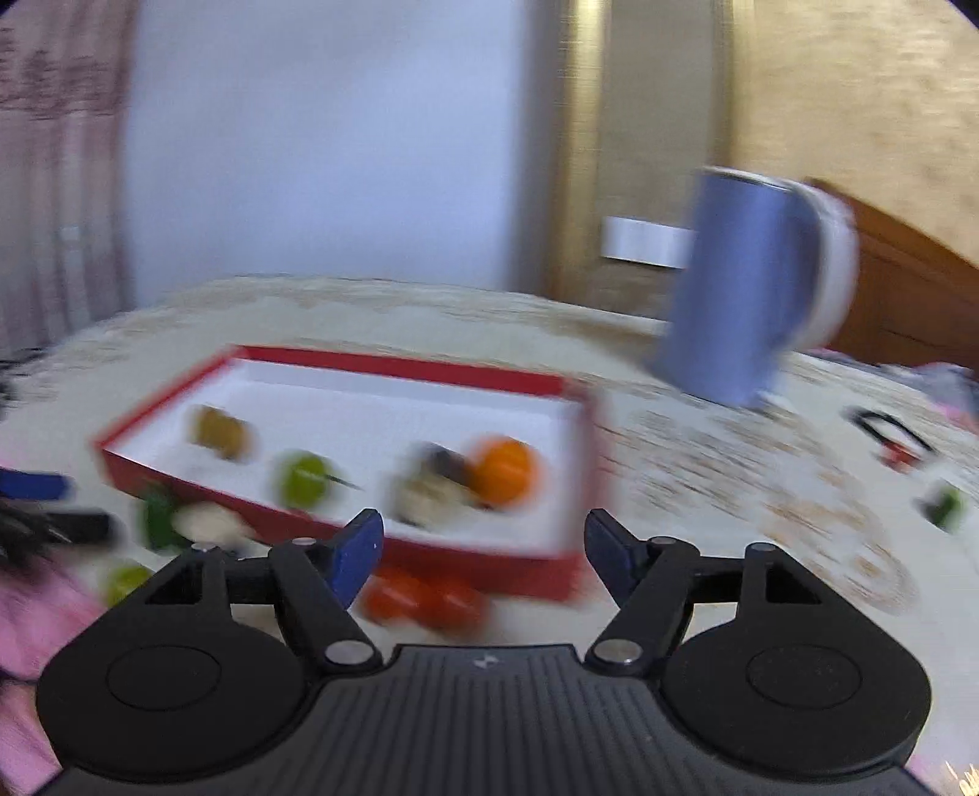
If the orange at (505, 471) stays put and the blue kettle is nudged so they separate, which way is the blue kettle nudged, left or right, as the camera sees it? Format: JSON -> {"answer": "right"}
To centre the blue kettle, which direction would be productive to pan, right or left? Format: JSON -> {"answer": "right"}
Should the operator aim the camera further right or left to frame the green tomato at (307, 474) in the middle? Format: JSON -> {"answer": "left"}
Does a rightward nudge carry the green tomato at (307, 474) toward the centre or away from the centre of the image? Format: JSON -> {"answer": "toward the centre"}
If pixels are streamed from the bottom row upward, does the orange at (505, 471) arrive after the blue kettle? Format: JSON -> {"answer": "no"}
